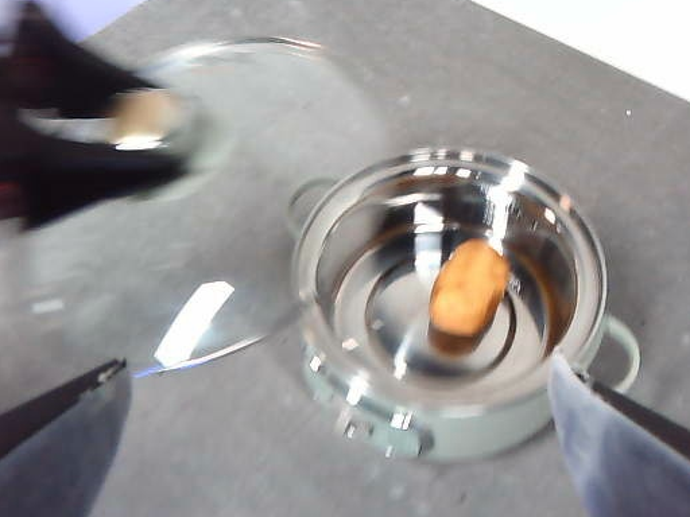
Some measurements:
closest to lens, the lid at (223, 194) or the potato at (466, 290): potato
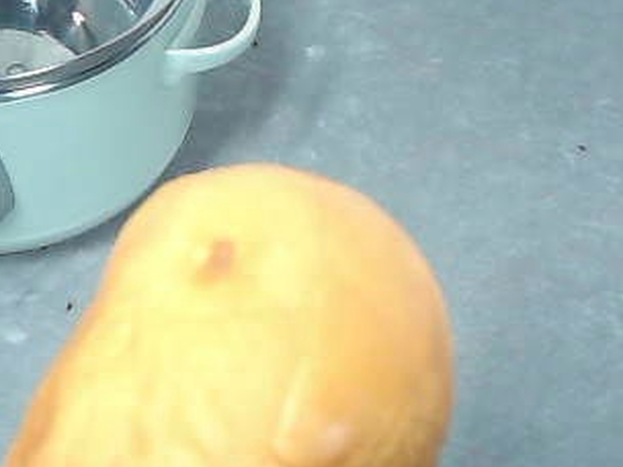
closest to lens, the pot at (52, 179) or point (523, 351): pot at (52, 179)
